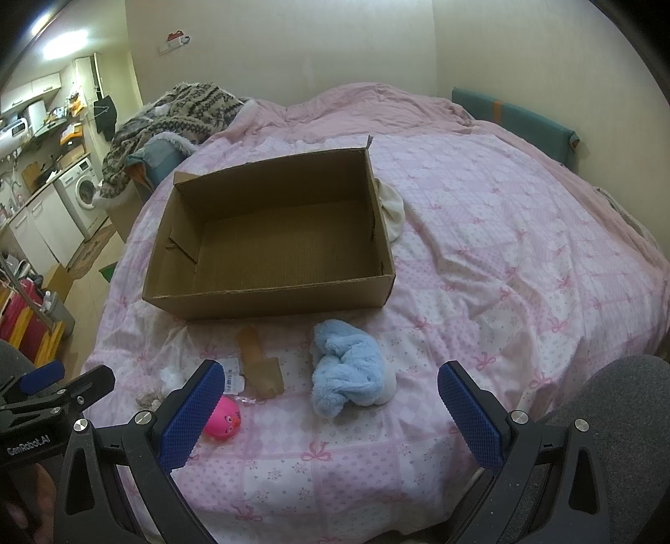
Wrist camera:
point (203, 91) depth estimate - 77.2 centimetres
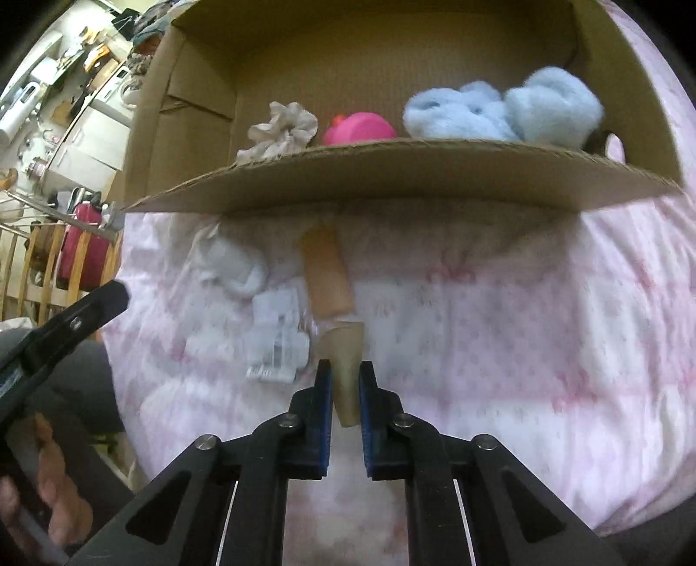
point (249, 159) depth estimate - 16.0 centimetres
